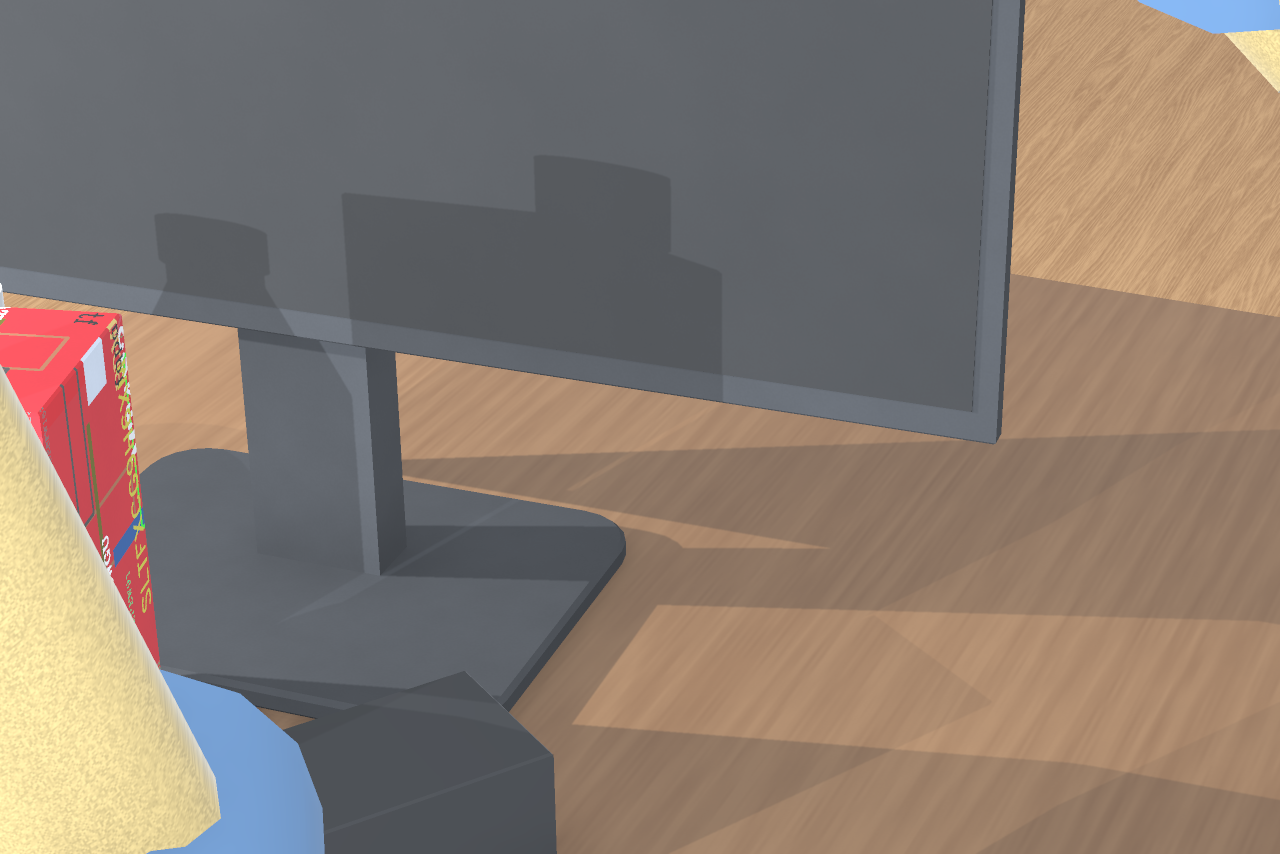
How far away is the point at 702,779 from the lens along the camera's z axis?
938 millimetres

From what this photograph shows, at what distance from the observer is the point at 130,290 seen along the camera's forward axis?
102.2 cm

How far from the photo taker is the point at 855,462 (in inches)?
45.45

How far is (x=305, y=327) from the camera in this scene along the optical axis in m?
1.00

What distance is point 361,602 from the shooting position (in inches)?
40.63

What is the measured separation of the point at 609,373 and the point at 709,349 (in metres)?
0.04

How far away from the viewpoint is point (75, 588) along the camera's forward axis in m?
0.57

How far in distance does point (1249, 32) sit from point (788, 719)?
39.0 centimetres

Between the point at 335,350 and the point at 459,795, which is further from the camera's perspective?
the point at 335,350

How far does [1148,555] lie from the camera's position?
3.537 ft

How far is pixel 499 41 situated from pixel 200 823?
387 mm

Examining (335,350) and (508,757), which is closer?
(508,757)

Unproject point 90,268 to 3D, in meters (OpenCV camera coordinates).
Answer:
(-0.213, -0.062, 1.023)

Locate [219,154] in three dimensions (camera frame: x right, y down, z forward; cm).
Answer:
(-15.6, -10.1, 97.9)

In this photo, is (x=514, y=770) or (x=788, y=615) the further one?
(x=788, y=615)

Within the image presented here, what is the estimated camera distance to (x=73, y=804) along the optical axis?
57.6cm

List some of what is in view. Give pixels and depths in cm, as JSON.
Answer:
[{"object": "monitor", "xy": [501, 243], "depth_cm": 95.2}]

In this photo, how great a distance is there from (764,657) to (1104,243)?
7.823ft
